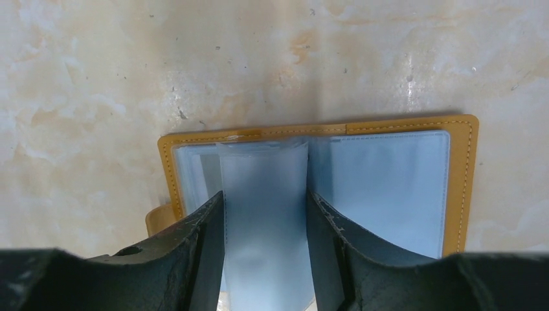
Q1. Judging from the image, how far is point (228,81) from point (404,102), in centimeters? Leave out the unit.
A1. 8.7

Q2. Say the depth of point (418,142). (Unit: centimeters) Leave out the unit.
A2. 13.7

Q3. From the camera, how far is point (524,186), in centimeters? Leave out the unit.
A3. 13.9

